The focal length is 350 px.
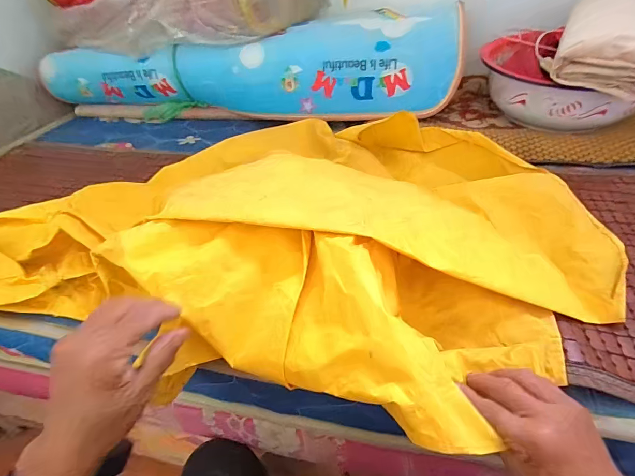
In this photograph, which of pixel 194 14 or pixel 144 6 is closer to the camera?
pixel 194 14

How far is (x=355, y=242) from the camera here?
37.0 centimetres

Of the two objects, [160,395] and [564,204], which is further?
[564,204]

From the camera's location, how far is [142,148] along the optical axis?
887mm

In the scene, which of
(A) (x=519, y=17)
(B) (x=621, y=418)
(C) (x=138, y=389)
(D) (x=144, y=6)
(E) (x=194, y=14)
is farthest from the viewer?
(A) (x=519, y=17)

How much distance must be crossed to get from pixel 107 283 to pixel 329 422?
0.334 metres

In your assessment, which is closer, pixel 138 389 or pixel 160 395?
pixel 138 389

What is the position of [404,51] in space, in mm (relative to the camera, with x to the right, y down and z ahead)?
(201, -429, 823)

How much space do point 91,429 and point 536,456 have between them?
0.316 metres

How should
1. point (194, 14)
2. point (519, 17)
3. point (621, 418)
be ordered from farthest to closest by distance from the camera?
point (519, 17)
point (194, 14)
point (621, 418)

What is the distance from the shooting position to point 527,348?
1.208 feet

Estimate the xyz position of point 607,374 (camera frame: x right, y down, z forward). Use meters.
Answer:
(0.289, 0.137, 0.348)

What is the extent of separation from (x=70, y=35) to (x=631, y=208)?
1.357 m

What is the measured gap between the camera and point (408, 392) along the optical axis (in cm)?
27.7

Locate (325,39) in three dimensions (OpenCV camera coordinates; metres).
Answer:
(0.020, -0.468, 0.845)

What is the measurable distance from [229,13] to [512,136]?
698 millimetres

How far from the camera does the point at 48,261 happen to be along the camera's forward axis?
489 millimetres

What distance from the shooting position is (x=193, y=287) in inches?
14.13

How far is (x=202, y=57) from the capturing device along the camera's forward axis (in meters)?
0.895

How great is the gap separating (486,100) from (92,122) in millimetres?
1102

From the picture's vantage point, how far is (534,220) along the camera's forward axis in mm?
501

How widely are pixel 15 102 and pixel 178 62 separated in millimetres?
421

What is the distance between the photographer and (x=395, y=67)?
83.2 cm
